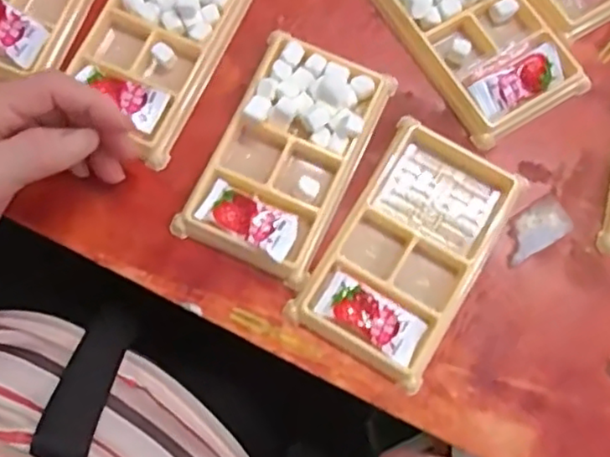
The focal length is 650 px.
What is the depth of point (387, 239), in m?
0.348
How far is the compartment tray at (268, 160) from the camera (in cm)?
36.6
